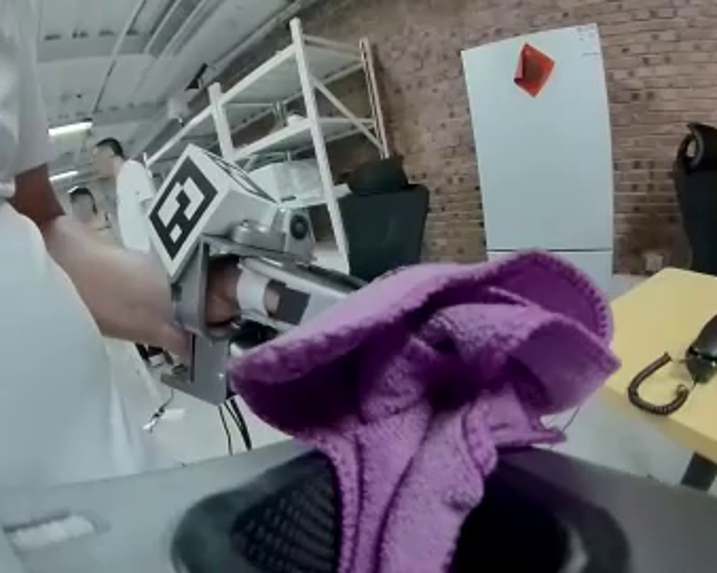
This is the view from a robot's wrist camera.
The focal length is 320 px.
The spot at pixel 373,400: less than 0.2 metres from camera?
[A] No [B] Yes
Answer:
B
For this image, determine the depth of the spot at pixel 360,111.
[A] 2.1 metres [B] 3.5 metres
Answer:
A
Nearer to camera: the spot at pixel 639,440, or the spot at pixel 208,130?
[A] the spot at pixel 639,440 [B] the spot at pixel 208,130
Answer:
A
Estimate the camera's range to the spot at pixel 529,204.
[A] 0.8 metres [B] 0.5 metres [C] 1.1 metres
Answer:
C
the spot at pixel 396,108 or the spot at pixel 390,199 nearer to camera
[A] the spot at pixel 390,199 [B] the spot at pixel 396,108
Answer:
A
